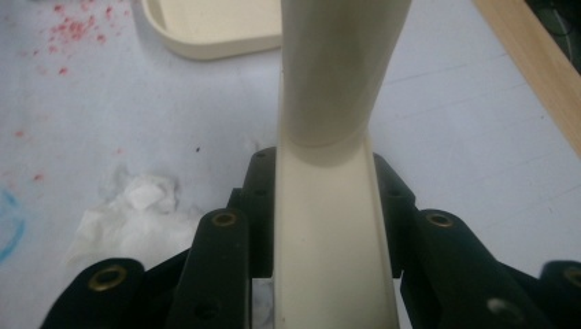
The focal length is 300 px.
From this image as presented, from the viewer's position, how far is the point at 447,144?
0.213 m

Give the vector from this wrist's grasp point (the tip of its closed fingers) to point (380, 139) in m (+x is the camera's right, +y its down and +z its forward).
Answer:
(0.053, -0.024, 0.092)

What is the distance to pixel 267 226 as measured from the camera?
7.9cm

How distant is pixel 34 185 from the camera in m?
0.158

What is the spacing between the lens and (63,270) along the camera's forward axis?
0.146 m

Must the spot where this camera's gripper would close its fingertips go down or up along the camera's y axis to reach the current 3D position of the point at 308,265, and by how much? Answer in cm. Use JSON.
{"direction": "down", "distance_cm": 1.8}

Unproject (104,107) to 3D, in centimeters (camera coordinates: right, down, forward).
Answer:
(-11.2, -3.4, 17.9)

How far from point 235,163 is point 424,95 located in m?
0.151

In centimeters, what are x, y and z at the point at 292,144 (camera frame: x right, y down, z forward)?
(0.1, -0.6, 9.3)

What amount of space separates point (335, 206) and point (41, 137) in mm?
177

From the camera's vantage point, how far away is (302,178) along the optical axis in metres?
0.086

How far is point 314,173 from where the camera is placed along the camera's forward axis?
3.43 inches

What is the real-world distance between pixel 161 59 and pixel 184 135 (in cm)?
5.7

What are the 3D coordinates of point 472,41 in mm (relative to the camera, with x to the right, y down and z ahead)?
(157, -106, 255)

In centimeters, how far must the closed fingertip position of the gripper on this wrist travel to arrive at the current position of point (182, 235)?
8.9

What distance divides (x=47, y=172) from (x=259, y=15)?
0.169m

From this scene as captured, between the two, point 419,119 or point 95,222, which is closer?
point 95,222

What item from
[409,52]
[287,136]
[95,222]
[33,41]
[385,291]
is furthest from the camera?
[409,52]

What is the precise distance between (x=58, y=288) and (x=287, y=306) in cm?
13.9

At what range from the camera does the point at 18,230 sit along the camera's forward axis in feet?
0.489

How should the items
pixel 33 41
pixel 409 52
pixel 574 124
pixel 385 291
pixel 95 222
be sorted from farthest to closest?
pixel 574 124
pixel 409 52
pixel 33 41
pixel 95 222
pixel 385 291

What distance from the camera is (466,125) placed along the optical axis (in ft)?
0.730

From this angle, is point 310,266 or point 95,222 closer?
point 310,266

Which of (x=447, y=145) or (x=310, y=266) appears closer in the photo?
(x=310, y=266)

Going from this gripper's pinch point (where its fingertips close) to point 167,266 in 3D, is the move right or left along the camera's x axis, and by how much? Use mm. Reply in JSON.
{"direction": "left", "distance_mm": 37}

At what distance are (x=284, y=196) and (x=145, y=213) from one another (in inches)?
4.42

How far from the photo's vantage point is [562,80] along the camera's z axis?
0.284m
